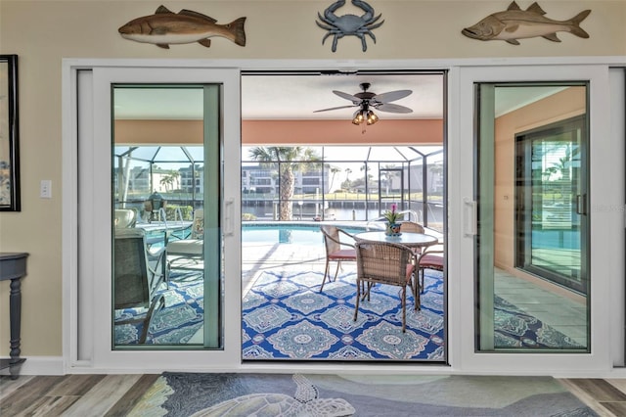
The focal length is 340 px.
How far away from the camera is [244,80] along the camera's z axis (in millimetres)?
4246

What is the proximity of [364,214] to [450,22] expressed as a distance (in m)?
8.00

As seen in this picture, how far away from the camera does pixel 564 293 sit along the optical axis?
236cm

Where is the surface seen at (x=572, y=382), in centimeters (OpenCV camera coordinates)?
(167, 112, 221)

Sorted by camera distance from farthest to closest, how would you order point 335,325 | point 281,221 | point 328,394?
point 281,221, point 335,325, point 328,394

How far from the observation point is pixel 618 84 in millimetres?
2303

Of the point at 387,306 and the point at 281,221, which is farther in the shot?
the point at 281,221

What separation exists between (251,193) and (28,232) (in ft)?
25.9

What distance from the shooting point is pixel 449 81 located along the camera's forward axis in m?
2.29

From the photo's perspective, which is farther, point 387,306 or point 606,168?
point 387,306

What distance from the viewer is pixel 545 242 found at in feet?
7.74

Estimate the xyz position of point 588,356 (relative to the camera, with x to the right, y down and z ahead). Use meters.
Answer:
(1.82, 0.98, 2.27)

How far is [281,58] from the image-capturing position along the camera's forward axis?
229 centimetres

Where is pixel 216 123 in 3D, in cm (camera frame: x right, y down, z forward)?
(-65, -57, 231)

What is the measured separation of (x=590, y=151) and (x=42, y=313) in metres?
3.82

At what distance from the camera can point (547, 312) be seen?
236cm

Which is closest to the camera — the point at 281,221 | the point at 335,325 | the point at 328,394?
the point at 328,394

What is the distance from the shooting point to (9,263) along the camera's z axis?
2195 mm

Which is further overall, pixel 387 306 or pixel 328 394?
pixel 387 306

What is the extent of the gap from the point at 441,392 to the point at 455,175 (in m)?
1.36

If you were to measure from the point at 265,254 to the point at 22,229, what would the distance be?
4.63 metres

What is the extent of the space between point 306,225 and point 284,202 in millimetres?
1032

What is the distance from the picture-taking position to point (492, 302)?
7.57 feet
